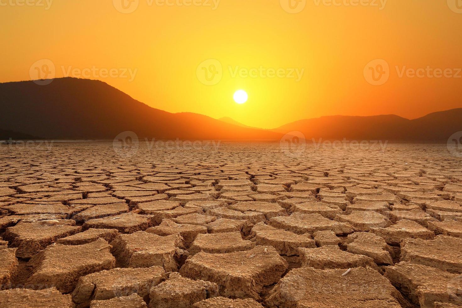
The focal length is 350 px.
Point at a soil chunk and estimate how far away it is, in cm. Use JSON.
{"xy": [238, 270], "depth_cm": 81.9}
